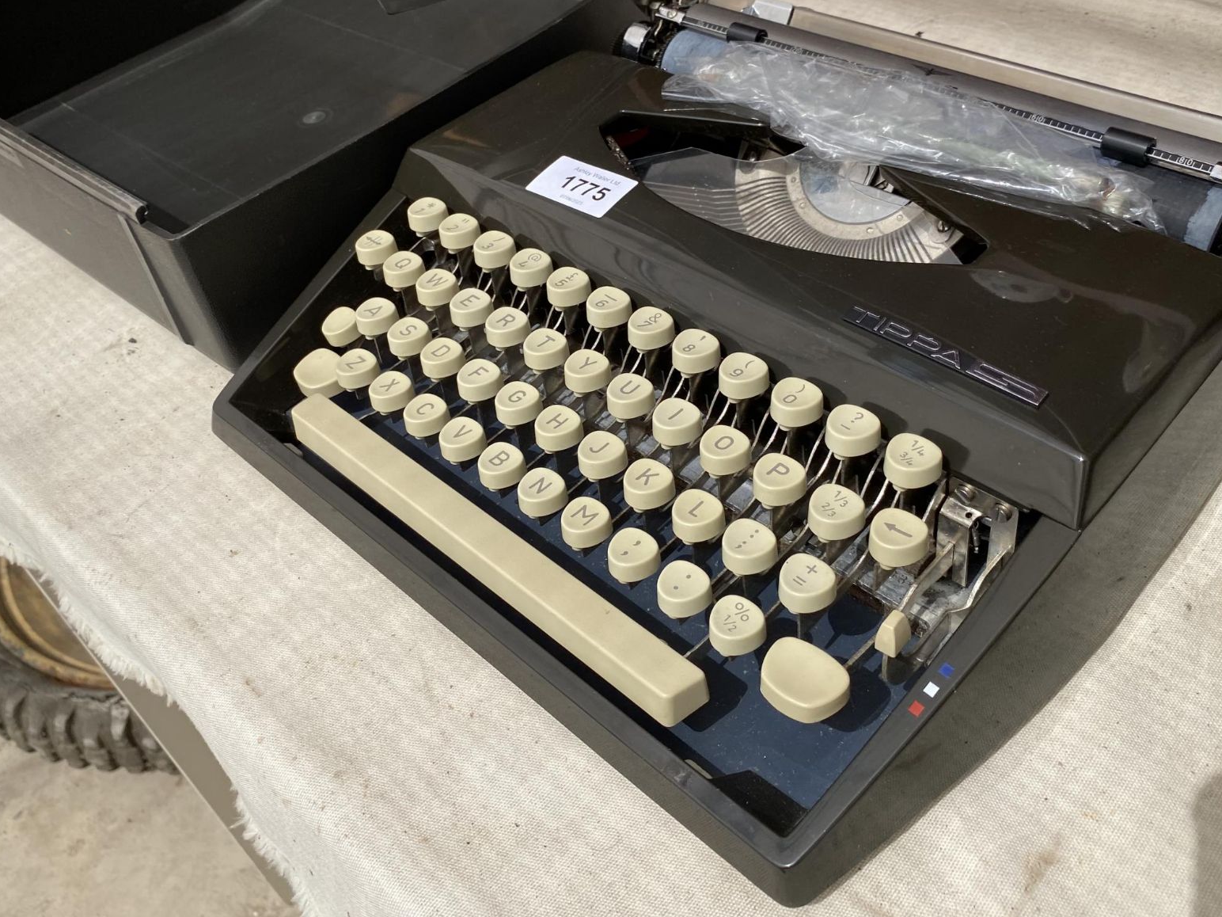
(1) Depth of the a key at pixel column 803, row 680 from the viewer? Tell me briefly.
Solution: Maybe 15.2 inches.
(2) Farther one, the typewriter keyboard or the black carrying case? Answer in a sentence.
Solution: It's the black carrying case.
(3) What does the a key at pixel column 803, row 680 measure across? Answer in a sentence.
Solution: That'd be about 0.9 inches.
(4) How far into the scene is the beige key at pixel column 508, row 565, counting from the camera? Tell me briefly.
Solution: 16.9 inches or so.
